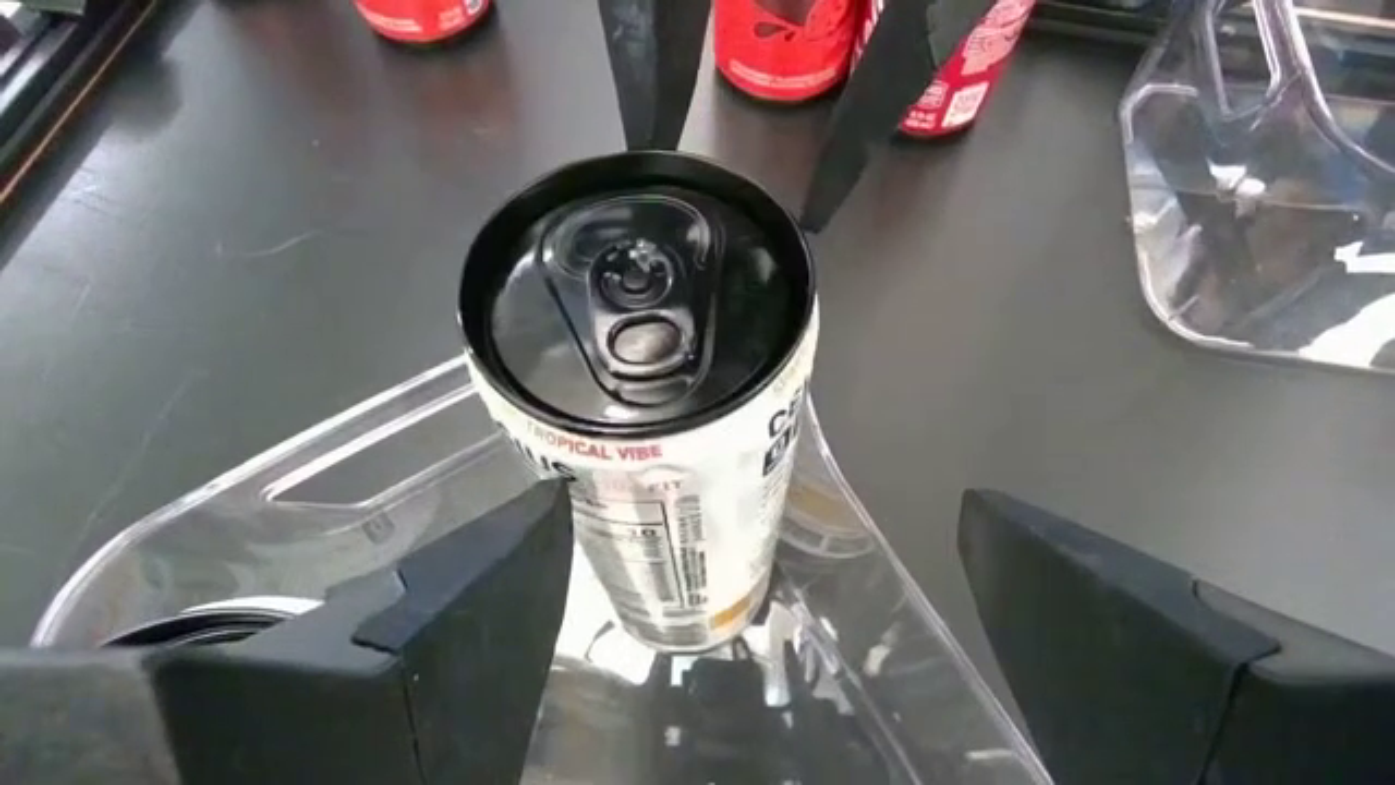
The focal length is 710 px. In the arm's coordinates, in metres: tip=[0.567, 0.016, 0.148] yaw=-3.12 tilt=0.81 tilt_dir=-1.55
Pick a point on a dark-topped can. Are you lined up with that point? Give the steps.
Dark-topped can: at (641, 306)
Spot straight below the gripper: (738, 636)
Offset right in the picture ≈ -0.019 m
Offset up in the picture ≈ 0.022 m
Picture right, in the arm's axes = (cos(yaw), sin(yaw)) = (cos(-3.12), sin(-3.12)) = (-1.000, -0.022)
Picture up, in the arm's axes = (-sin(yaw), cos(yaw)) = (0.022, -1.000)
Move = offset right × picture right + offset up × picture up = -0.019 × (-1.000, -0.022) + 0.022 × (0.022, -1.000) = (0.019, -0.022) m
Goal = tip + move = (0.567, 0.016) + (0.019, -0.022) = (0.586, -0.006) m
Distance to move = √(0.019² + (-0.022)²) = 0.029 m
Lined up (within 0.02 m)? 0.029 ≥ 0.02, so no
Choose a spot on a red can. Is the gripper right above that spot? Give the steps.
Red can: at (781, 35)
Spot straight below the gripper: (738, 636)
Offset right in the picture ≈ 0.019 m
Offset up in the picture ≈ 0.217 m
Picture right, in the arm's axes = (cos(yaw), sin(yaw)) = (cos(-3.12), sin(-3.12)) = (-1.000, -0.022)
Picture up, in the arm's axes = (-sin(yaw), cos(yaw)) = (0.022, -1.000)
Move = offset right × picture right + offset up × picture up = 0.019 × (-1.000, -0.022) + 0.217 × (0.022, -1.000) = (-0.014, -0.217) m
Goal = tip + move = (0.567, 0.016) + (-0.014, -0.217) = (0.553, -0.201) m
Distance to move = √((-0.014)² + (-0.217)²) = 0.217 m
Lined up (within 0.02 m)? 0.217 ≥ 0.02, so no
